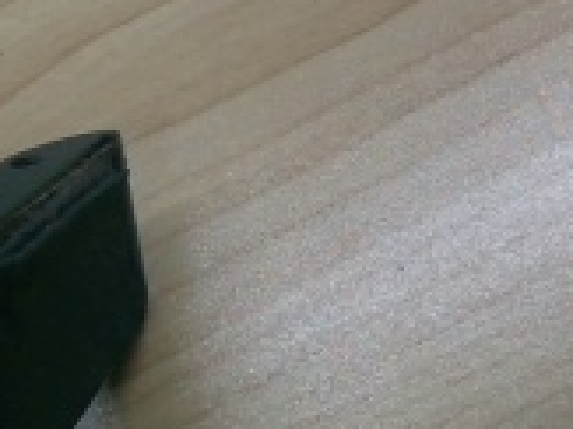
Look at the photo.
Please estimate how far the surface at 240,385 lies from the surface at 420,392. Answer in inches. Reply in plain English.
Best guess: 0.9 inches.
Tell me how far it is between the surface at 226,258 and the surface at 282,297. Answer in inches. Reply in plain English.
~0.4 inches
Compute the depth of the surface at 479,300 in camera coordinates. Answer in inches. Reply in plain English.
Its depth is about 3.8 inches.
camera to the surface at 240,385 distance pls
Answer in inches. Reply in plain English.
The surface at 240,385 sits about 4.0 inches away.
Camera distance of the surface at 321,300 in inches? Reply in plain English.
I'd say 4.0 inches.
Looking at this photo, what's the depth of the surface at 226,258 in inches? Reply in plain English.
That's 4.2 inches.
